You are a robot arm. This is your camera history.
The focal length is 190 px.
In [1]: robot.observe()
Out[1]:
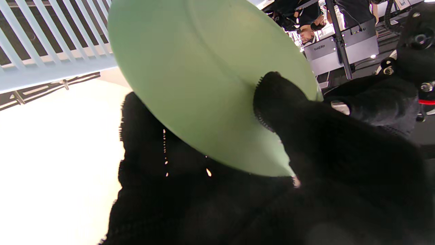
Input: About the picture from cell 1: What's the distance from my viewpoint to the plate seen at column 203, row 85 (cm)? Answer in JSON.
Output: {"value_cm": 9.7}
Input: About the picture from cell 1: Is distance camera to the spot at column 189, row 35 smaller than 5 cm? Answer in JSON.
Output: {"value": false}
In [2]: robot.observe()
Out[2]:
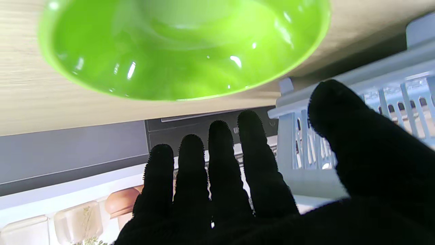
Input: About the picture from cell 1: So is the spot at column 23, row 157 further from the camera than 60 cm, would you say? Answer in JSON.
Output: {"value": false}
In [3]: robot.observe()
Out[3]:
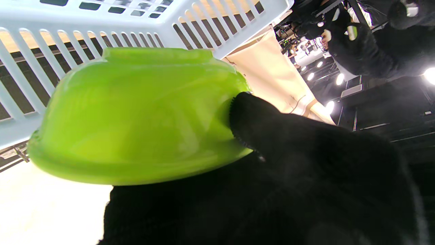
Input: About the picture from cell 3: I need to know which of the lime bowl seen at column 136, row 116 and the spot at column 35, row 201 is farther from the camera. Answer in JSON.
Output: {"value": "spot at column 35, row 201"}
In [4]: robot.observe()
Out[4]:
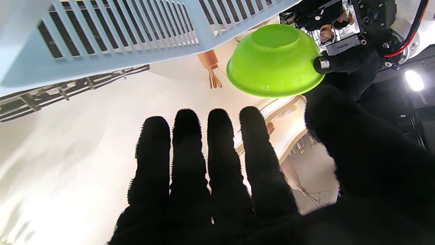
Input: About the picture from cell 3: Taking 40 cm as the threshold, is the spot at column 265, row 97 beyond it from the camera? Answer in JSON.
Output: {"value": true}
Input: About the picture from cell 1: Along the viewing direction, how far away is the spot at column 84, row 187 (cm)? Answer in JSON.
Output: {"value_cm": 40.3}
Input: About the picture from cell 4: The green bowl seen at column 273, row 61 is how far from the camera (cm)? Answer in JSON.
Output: {"value_cm": 24.0}
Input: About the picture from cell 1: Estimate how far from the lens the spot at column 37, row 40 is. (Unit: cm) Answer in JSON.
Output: {"value_cm": 23.8}
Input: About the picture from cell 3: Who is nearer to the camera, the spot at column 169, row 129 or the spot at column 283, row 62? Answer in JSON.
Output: {"value": "spot at column 169, row 129"}
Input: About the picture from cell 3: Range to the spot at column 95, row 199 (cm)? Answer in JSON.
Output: {"value_cm": 37.8}
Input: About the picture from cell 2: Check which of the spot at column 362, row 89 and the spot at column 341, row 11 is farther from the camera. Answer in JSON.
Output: {"value": "spot at column 362, row 89"}
